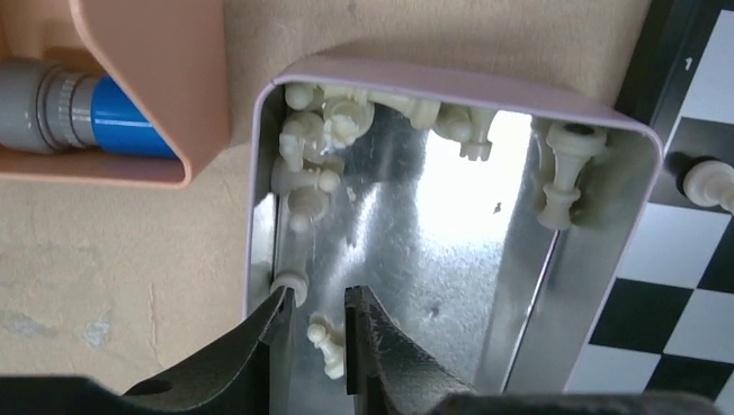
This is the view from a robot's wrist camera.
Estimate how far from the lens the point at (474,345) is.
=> Estimated at 22.0 cm.
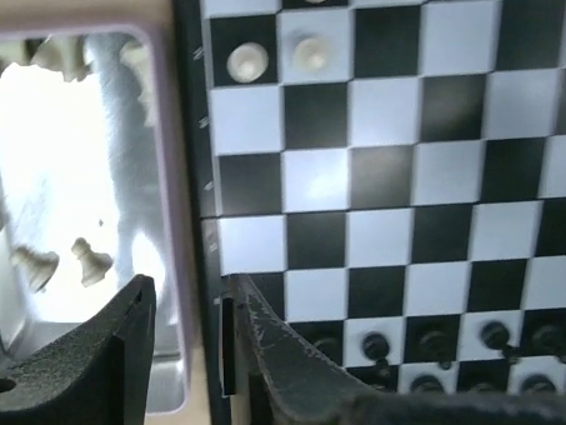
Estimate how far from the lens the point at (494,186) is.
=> Estimated at 27.3 cm.
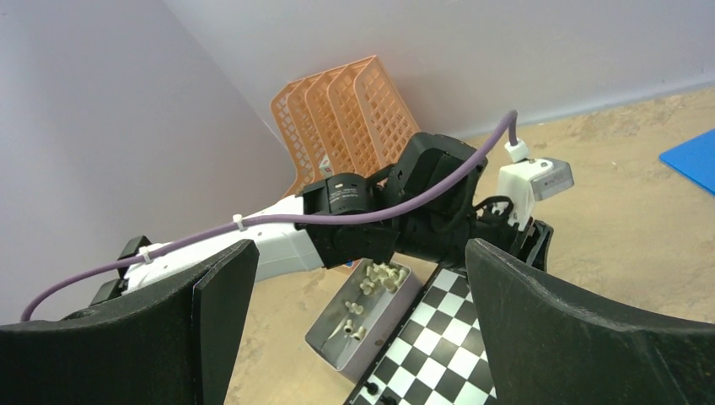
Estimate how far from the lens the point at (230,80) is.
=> Estimated at 102.0 cm.
